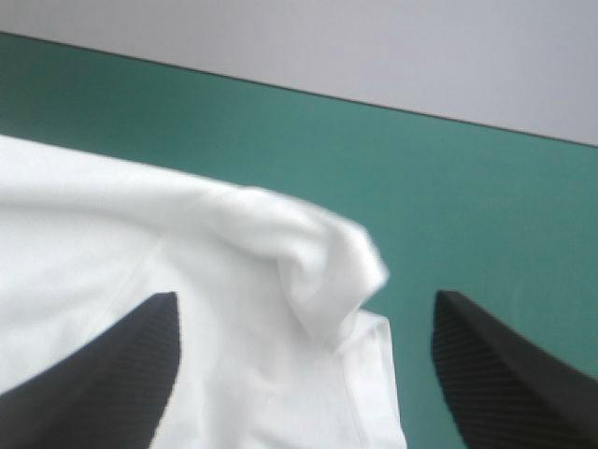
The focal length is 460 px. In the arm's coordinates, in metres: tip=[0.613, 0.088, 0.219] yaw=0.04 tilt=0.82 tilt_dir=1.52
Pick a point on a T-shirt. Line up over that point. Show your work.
T-shirt: pixel (285, 367)
Going straight down, the gripper lands at: (273, 376)
Error right in the image: about 0.007 m
Error up in the image: about 0.005 m
Image right, in the arm's axes = (cos(yaw), sin(yaw)) = (cos(0.04), sin(0.04)) = (0.999, 0.040)
Image up, in the arm's axes = (-sin(yaw), cos(yaw)) = (-0.040, 0.999)
Move = error right * image right + error up * image up = 0.007 * (0.999, 0.040) + 0.005 * (-0.040, 0.999) = (0.007, 0.005) m
Target = tip + move = (0.613, 0.088) + (0.007, 0.005) = (0.620, 0.093) m
Distance to move = sqrt(0.007^2 + 0.005^2) = 0.009 m
Already lined up (within 0.02 m)? 0.009 < 0.02, so yes
